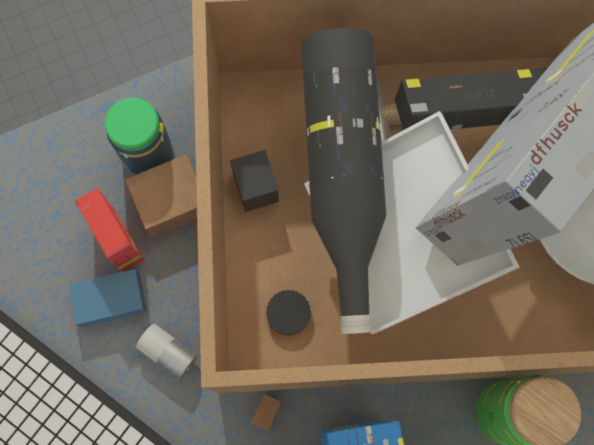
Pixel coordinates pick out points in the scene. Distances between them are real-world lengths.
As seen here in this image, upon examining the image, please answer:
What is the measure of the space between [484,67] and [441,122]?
0.669 feet

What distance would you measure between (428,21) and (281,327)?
0.378m

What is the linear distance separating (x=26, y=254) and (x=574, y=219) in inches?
25.29

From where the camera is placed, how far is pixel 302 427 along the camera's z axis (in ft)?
2.788

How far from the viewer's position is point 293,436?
2.780ft

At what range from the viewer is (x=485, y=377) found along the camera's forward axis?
85.5 centimetres

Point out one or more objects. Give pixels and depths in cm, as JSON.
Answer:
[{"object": "box", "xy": [109, 230], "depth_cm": 81.6}, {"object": "bottle", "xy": [345, 160], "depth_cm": 74.6}]

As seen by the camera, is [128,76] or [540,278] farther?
[128,76]

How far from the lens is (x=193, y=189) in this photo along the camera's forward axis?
34.30 inches

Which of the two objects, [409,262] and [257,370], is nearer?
[257,370]

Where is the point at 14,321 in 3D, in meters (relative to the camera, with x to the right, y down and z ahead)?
(-0.319, 0.112, 0.868)

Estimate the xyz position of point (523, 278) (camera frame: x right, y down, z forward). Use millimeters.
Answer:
(262, 65, 890)

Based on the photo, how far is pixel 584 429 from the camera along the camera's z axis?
85.3cm

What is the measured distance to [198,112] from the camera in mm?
758

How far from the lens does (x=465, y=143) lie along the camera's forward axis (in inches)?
36.63

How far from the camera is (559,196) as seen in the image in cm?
58.0

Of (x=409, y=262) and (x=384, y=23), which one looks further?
(x=384, y=23)

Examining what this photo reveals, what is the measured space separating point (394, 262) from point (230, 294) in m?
0.202
